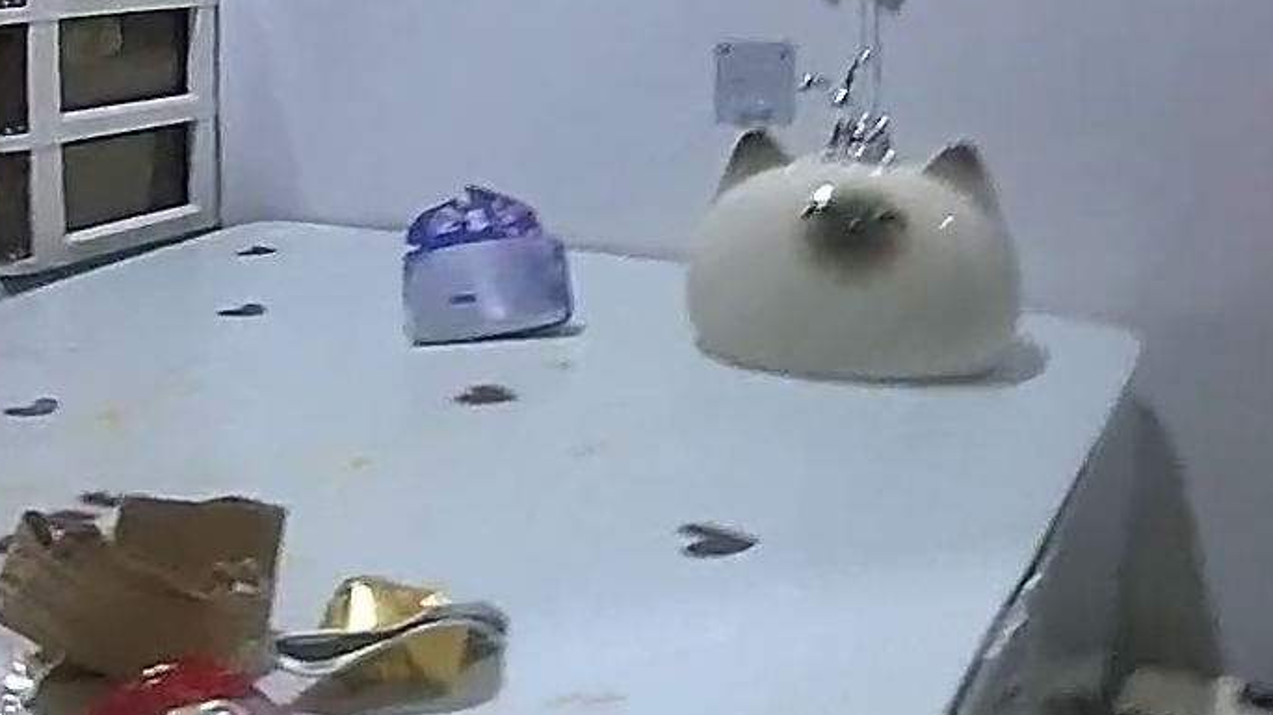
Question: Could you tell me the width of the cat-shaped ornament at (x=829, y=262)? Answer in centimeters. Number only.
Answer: 11.1

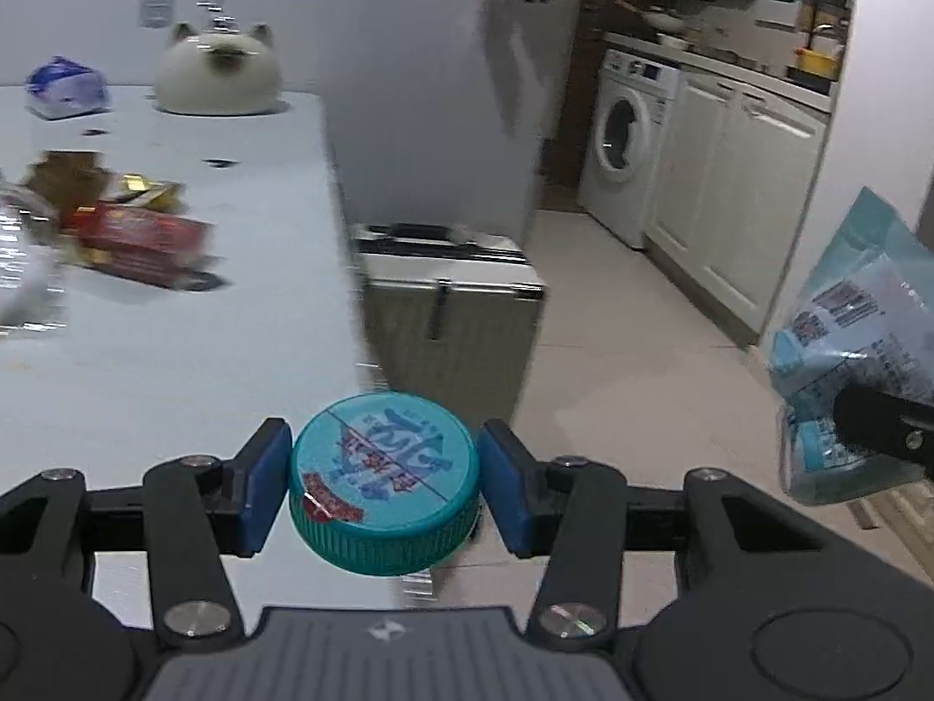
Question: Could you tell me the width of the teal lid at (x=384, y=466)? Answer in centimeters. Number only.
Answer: 3.9

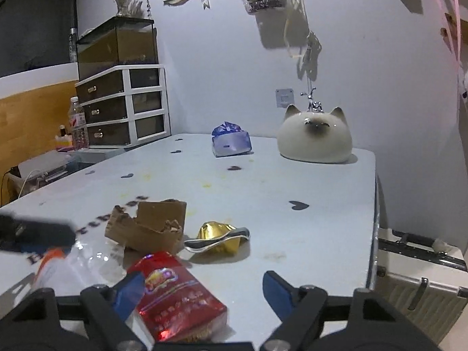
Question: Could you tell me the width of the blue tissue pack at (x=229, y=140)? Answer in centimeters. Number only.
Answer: 8.9

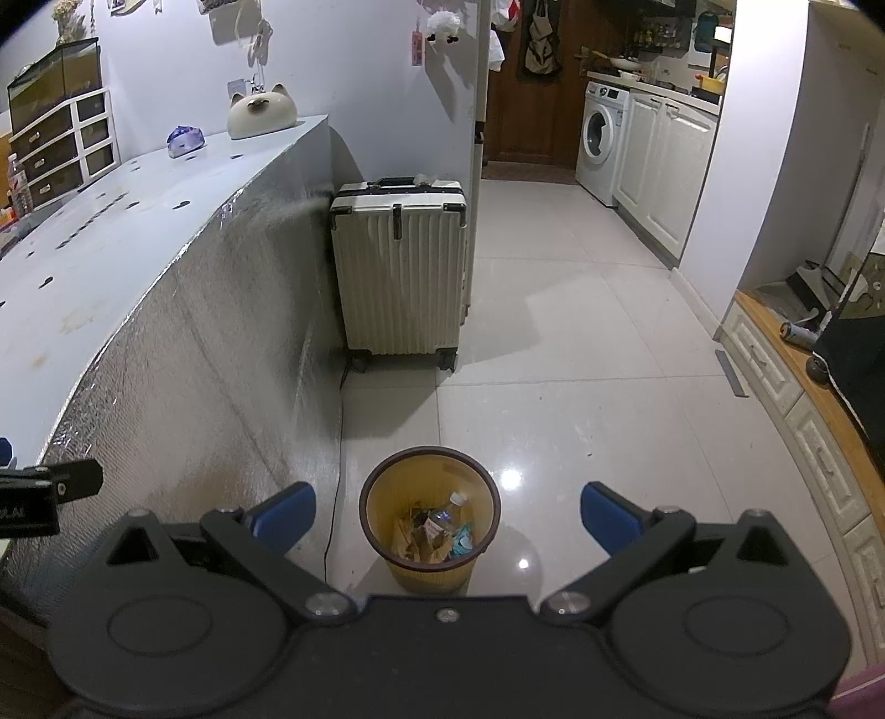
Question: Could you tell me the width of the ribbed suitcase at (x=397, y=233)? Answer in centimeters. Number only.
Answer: 34.7

